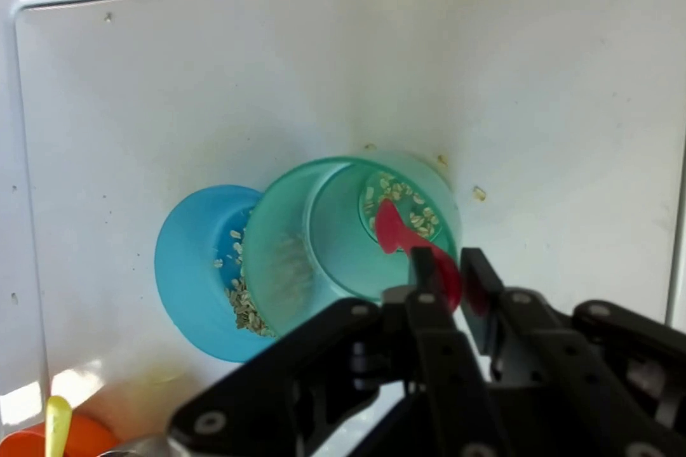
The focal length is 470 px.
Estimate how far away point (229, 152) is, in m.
0.347
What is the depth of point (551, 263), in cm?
29.8
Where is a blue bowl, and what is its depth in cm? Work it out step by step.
Location: (184, 273)
Edges: (205, 189), (217, 358)
Span in the image = √((217 − 205)² + (358 − 189)²) = 169 px
Actual span ≈ 11.6 cm
Depth = focal length × actual span ÷ span in the image = 470 × 11.6 ÷ 169 = 32.3 cm
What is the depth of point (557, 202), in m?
0.291
